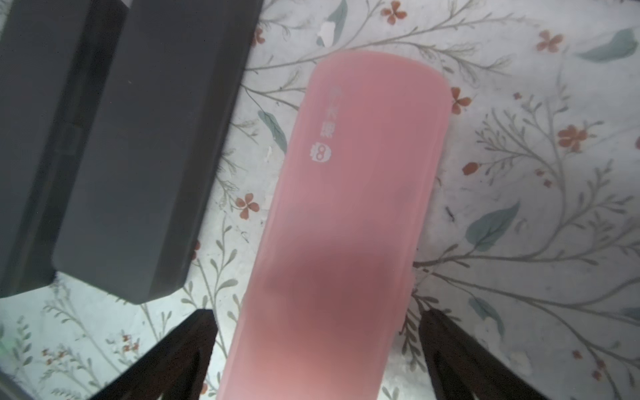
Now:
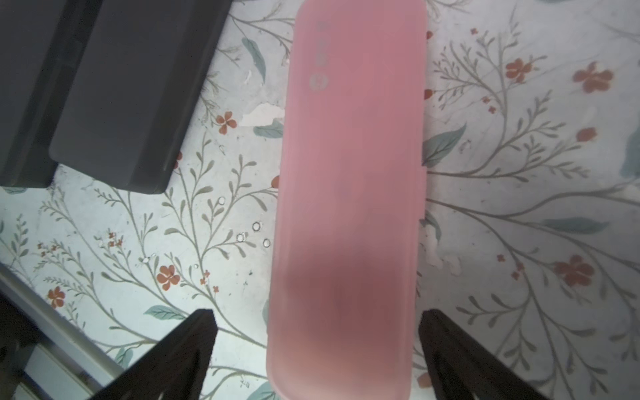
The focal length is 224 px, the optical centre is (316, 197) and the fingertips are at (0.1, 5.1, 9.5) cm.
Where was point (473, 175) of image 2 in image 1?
[534, 259]
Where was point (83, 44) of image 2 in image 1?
[83, 128]
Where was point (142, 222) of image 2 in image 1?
[160, 322]
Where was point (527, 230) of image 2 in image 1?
[604, 321]
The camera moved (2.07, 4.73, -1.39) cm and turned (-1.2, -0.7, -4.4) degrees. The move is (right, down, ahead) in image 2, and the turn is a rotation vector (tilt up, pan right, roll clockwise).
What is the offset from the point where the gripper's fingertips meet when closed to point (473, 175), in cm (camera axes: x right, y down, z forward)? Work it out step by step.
In image 1: (534, 259)
Lens distortion: small
Without the rotation = (534, 259) rotated by (1.2, 0.7, 4.4) degrees = (533, 271)
Disparity in y = 271 − 175 = 96 px
Pixels from centre = 271 − 197 = 74 px
Depth = (focal length × move down − pixels from centre × move ahead) / disparity = (224 × 4.73 − 74 × (-1.39)) / 96 = (1059.52 − (-102.86)) / 96 = 1162.38 / 96 = 12.1 cm
Right of the camera = (x − centre x) × depth / focal length = (473 − 316) × 12.1 / 224 = 8.5 cm
Down from the camera = (y − centre y) × depth / focal length = (175 − 197) × 12.1 / 224 = -1.2 cm
From the fingertips = (right, down, depth) − fingertips = (8.5, -1.2, 12.1) − (0.1, 5.1, 9.5) = (8.4, -6.3, 2.6) cm
Between the fingers? no
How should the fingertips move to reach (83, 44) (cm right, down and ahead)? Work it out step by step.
In image 1: (83, 128)
Lens distortion: small, but non-square pixels can throw off triangulation
Estimated depth ≈ 16.6 cm
Right of the camera ≈ -17.4 cm
Down from the camera ≈ -10.6 cm
From the fingertips = (right, down, depth) − fingertips = (-17.4, -10.6, 16.6) − (0.1, 5.1, 9.5) = (-17.5, -15.7, 7.1) cm
Between the fingers? no
